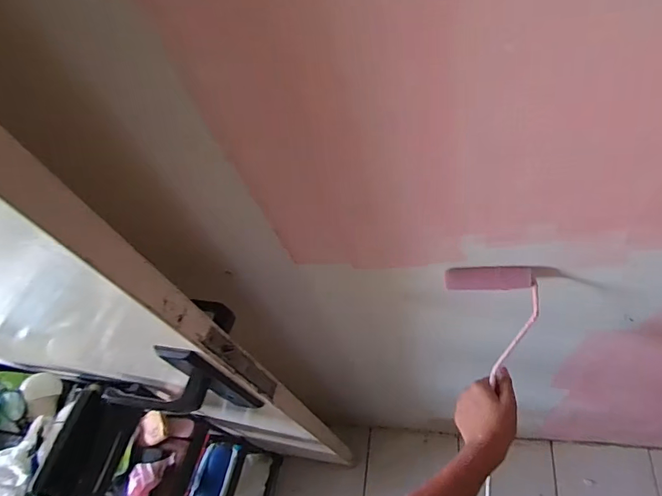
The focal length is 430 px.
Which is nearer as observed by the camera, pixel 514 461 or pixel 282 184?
pixel 282 184

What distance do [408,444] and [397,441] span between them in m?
0.039

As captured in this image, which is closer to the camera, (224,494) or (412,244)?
(412,244)

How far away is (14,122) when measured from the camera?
38.3 cm

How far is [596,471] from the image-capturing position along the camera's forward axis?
1.264 metres

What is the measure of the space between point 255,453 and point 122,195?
1.130 metres

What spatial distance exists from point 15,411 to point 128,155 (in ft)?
1.778

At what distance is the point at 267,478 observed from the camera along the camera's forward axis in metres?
1.414

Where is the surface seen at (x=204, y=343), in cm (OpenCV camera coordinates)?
(-14.4, 11.3, 52.8)

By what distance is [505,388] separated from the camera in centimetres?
54.5

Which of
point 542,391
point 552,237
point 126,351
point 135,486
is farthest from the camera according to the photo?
point 542,391

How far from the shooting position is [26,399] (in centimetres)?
80.6

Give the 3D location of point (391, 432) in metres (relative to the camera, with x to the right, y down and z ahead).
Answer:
(0.226, 0.661, 1.498)

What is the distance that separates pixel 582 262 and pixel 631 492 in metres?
1.225

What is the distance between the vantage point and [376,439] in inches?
58.77

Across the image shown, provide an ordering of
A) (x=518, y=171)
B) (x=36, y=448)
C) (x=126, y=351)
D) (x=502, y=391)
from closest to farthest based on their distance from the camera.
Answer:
(x=518, y=171)
(x=502, y=391)
(x=36, y=448)
(x=126, y=351)

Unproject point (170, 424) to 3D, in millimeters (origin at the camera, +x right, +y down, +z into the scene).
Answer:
(-351, 401, 1019)

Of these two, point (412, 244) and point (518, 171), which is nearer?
point (518, 171)

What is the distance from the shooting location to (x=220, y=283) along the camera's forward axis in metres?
0.763

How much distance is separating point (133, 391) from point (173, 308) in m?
0.440

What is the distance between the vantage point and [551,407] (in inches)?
51.42

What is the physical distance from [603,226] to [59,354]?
3.004 feet

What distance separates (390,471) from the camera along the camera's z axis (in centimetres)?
145.4
